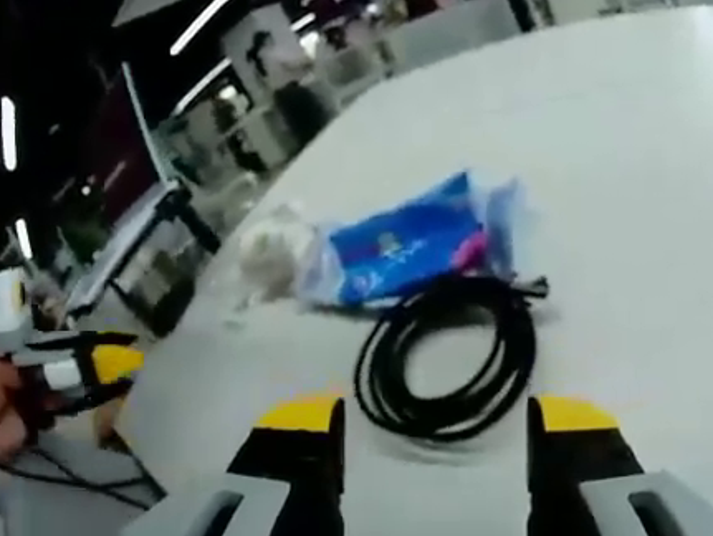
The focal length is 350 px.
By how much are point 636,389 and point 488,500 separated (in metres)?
0.092

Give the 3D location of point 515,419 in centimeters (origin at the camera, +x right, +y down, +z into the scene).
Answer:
(7.9, 8.2, 15.9)

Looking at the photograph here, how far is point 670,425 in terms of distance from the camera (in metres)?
0.102

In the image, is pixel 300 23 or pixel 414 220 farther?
pixel 300 23

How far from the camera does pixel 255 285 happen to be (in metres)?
0.431

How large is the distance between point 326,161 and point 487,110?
320mm

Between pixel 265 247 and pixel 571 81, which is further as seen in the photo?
pixel 571 81

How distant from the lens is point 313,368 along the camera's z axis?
271 mm

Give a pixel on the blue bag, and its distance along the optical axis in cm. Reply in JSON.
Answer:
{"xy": [412, 242], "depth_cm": 28.1}

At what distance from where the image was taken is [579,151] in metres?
0.279

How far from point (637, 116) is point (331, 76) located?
2846 millimetres

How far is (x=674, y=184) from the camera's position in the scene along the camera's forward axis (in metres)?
0.186

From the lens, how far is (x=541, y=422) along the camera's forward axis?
0.081 metres

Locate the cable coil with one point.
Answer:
[447,351]

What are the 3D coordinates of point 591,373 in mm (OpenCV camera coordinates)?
(120, 59, 149)

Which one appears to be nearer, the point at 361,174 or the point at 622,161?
the point at 622,161

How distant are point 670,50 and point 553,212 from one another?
0.478m

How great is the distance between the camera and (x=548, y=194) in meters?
0.264

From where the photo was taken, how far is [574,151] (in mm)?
282
